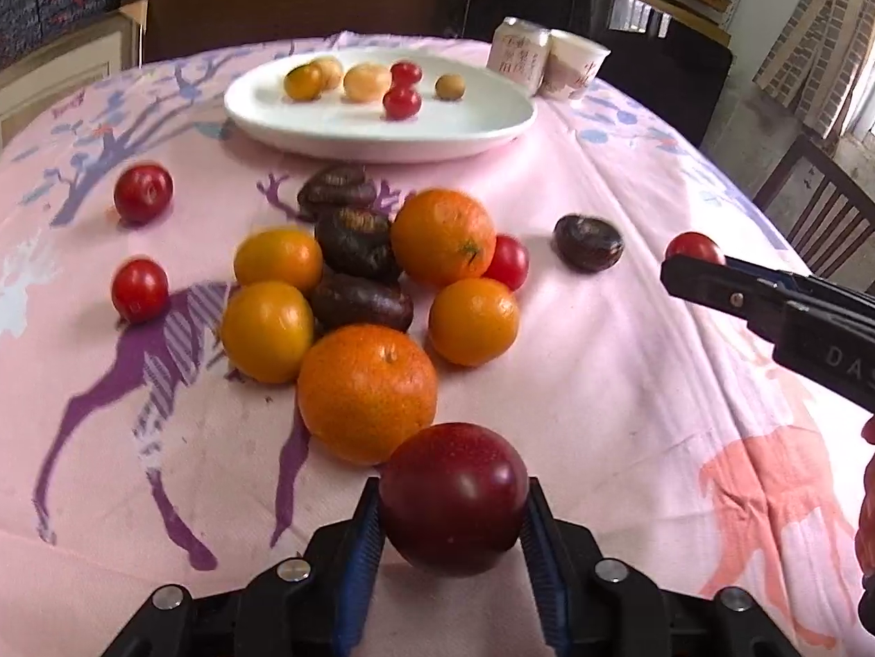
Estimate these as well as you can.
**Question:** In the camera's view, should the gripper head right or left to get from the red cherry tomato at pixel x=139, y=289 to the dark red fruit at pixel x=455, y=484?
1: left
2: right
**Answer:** 2: right

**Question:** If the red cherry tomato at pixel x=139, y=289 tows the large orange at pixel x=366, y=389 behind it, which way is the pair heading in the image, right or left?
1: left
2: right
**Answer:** 1: left

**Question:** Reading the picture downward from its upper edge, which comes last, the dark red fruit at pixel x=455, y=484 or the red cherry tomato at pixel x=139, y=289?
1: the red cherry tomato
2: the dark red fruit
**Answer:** 2: the dark red fruit

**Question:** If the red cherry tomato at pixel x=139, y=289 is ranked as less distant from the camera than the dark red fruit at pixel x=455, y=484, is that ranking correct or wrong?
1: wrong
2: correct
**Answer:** 1: wrong

